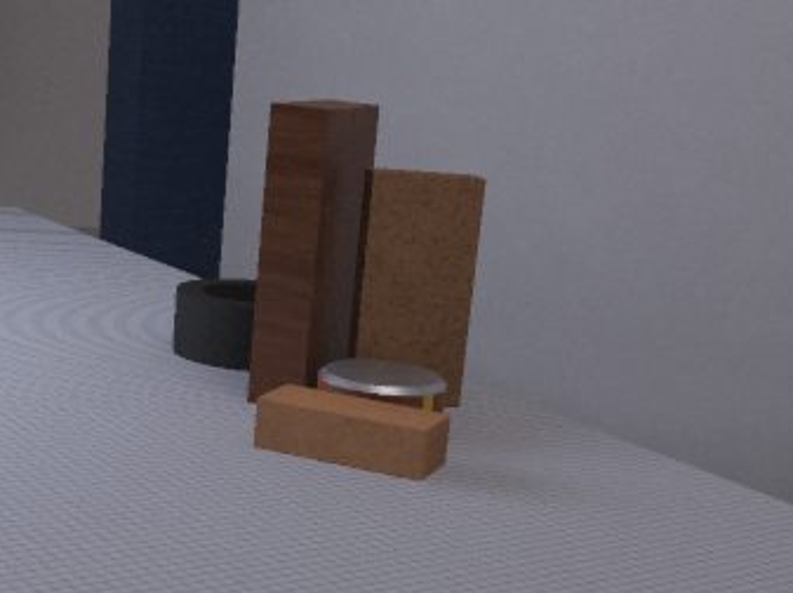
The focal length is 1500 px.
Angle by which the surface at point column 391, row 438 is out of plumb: 0 deg
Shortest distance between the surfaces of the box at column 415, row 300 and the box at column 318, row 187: 0.01 m
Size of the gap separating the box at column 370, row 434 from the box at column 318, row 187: 0.05 m
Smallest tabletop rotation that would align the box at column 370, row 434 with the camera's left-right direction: 20 deg
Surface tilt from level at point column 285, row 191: 90 deg
